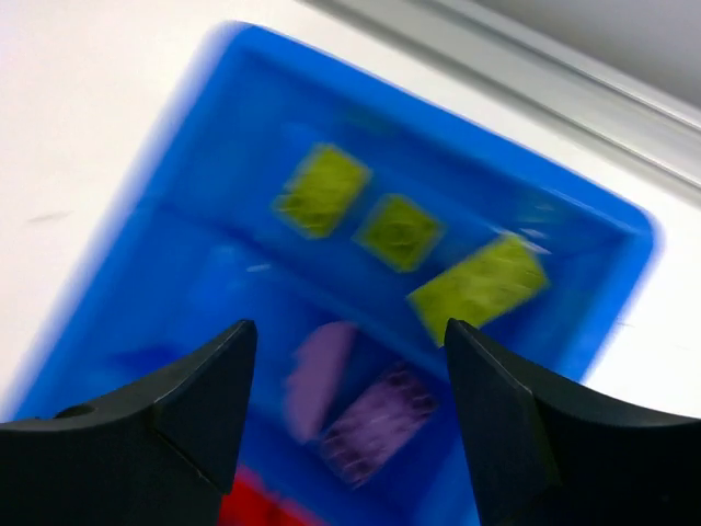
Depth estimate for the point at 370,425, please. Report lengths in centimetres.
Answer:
22.5
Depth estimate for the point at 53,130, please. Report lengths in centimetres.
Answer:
31.1
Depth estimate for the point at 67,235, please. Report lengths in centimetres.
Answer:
30.0
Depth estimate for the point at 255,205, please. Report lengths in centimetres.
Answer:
25.8
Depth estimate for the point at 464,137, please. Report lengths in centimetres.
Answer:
17.0
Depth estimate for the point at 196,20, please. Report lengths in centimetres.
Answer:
29.8
